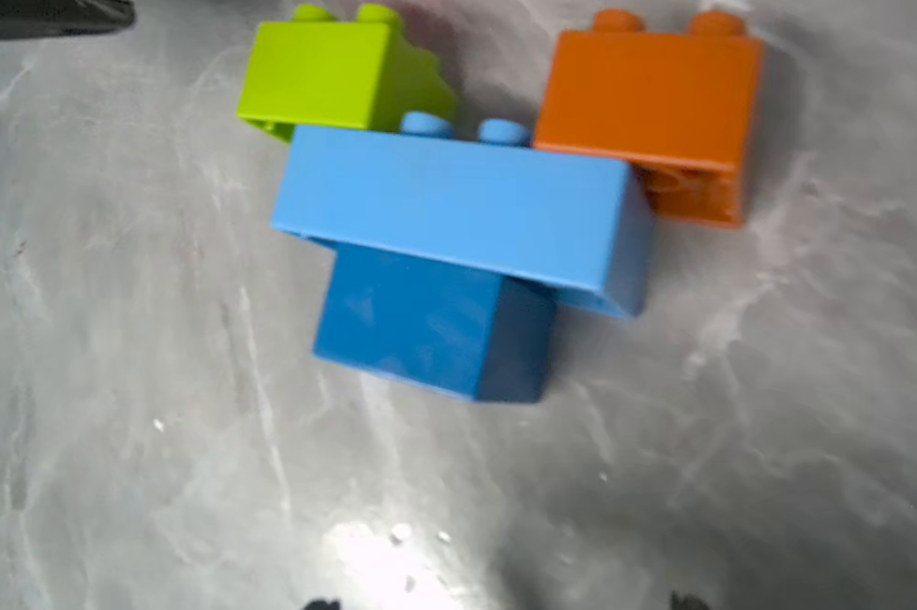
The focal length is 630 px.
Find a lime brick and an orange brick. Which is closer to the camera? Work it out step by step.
Lime brick: pixel (325, 69), depth ≈ 11.3 cm
Orange brick: pixel (651, 94), depth ≈ 9.2 cm
Comparison: 9.2 < 11.3
Closer: orange brick
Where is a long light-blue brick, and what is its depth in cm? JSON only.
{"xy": [462, 206], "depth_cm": 9.8}
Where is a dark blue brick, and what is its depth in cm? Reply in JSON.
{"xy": [434, 324], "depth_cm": 9.7}
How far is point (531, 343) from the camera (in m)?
0.113
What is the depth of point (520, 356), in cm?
10.9
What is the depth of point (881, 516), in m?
0.099
